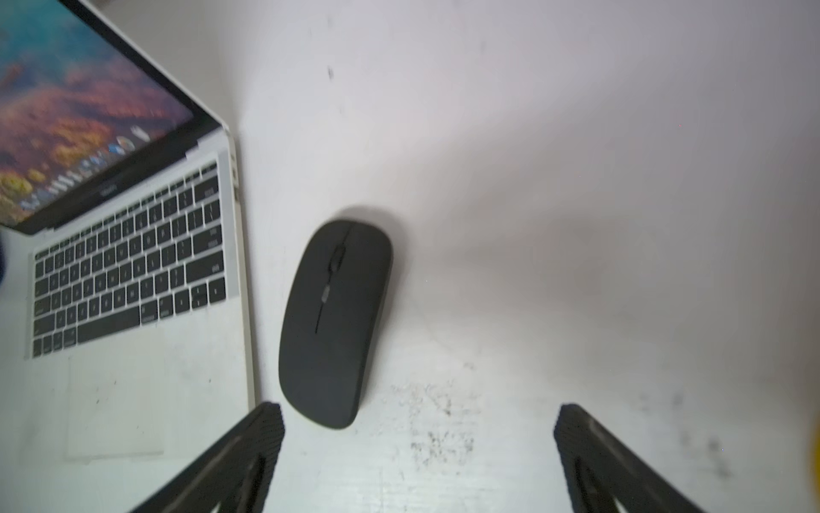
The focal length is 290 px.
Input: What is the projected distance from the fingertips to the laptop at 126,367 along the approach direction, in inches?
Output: Around 4.4 in to go.
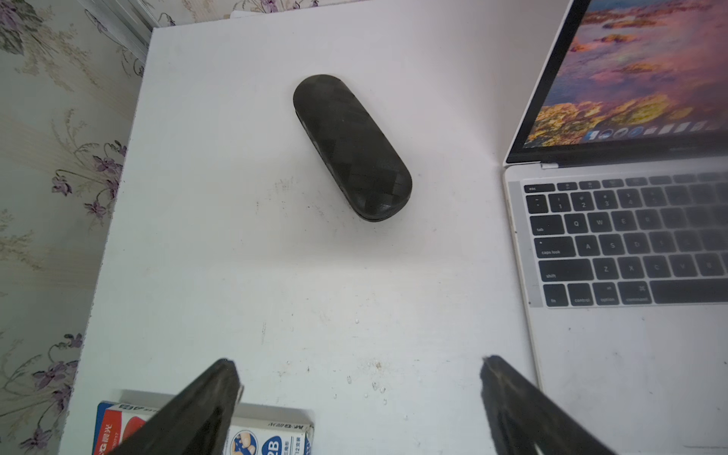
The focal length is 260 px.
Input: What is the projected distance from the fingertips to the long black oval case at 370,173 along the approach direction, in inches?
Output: Around 6.2 in to go.
